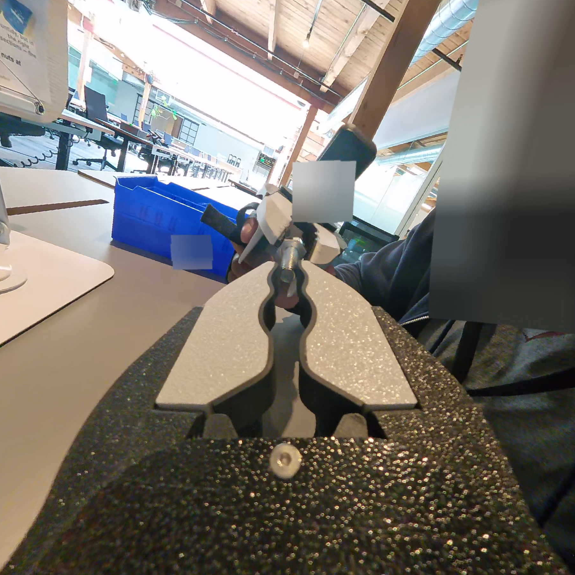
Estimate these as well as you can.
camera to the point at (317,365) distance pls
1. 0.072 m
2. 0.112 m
1
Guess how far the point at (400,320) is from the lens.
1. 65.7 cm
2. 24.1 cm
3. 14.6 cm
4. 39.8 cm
4
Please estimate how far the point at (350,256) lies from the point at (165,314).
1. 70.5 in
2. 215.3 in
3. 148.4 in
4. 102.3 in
1
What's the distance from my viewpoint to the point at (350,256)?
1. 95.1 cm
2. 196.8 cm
2
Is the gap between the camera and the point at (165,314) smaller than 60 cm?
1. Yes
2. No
1
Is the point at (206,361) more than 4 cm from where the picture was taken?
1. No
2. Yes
2
